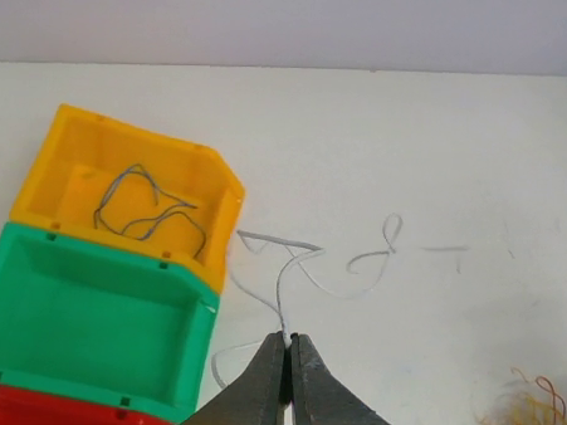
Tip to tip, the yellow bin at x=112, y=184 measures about 0.178 m.
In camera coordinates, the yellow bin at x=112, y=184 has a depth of 0.487 m.
